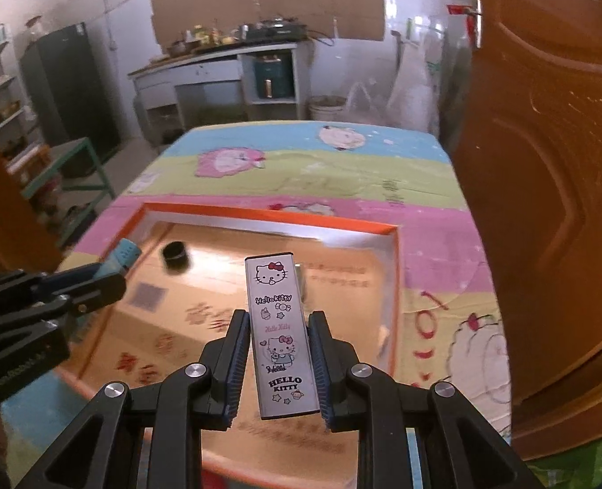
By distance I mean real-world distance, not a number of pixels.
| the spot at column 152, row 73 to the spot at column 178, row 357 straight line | 6 feet. |
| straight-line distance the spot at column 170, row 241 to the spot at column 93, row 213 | 5 feet. |
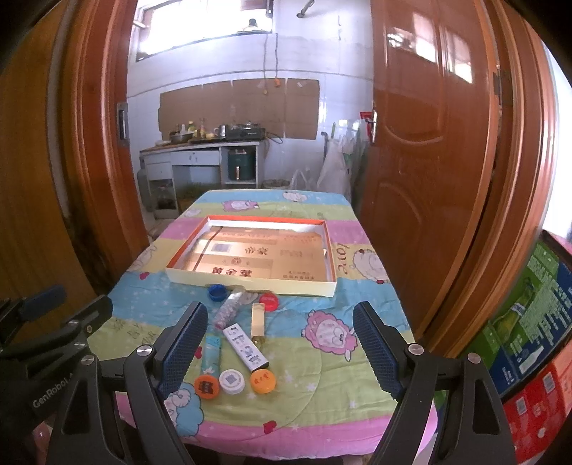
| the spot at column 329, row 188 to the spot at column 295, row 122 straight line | 3 feet. |
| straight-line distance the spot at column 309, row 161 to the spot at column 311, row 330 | 7 feet. |
